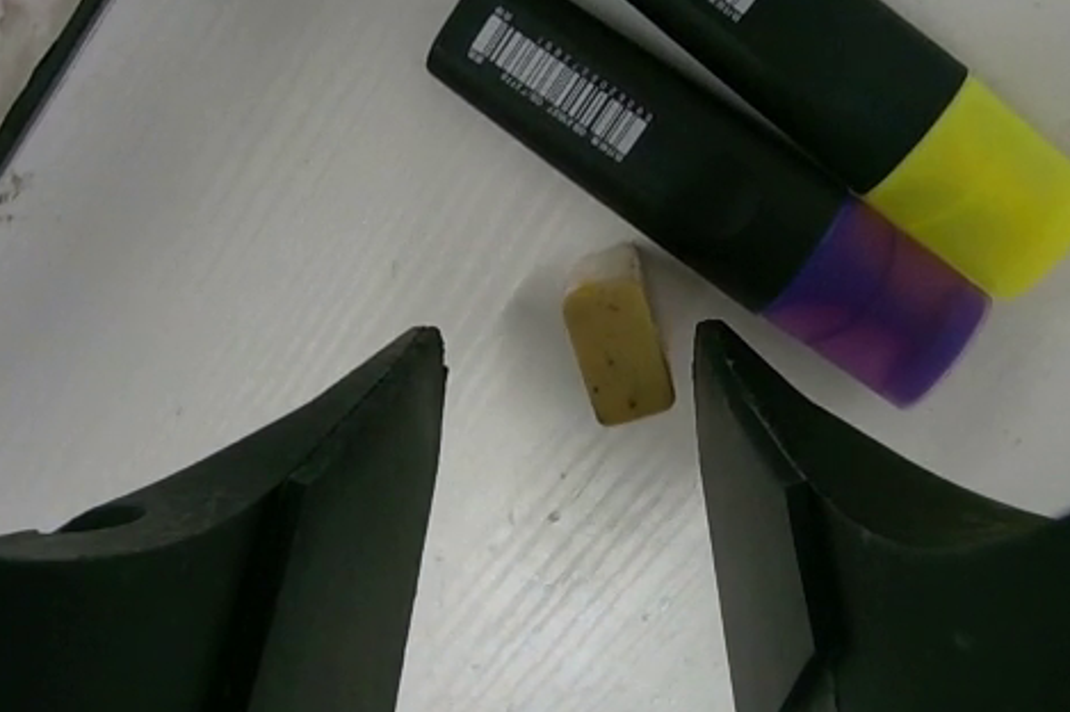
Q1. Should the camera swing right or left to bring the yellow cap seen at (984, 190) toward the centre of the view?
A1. Right

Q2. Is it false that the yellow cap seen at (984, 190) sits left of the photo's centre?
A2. Yes

